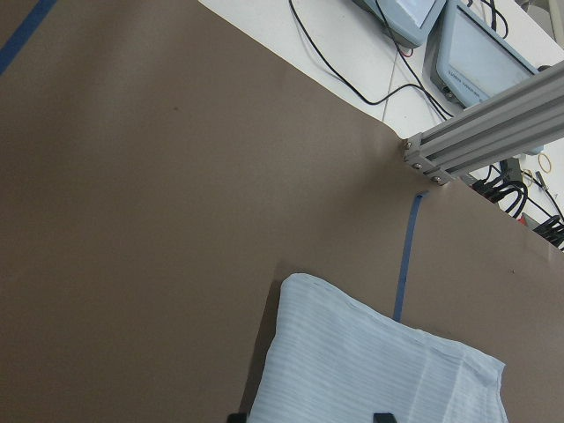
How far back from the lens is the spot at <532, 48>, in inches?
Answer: Roughly 38 inches.
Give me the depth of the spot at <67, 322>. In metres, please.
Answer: 0.27 metres.
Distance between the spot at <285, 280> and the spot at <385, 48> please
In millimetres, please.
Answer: It's about 502 millimetres.
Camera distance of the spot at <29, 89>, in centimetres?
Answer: I'd say 29 centimetres.
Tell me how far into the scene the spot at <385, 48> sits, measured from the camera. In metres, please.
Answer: 0.69 metres.
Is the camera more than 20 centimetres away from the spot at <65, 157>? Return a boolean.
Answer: true
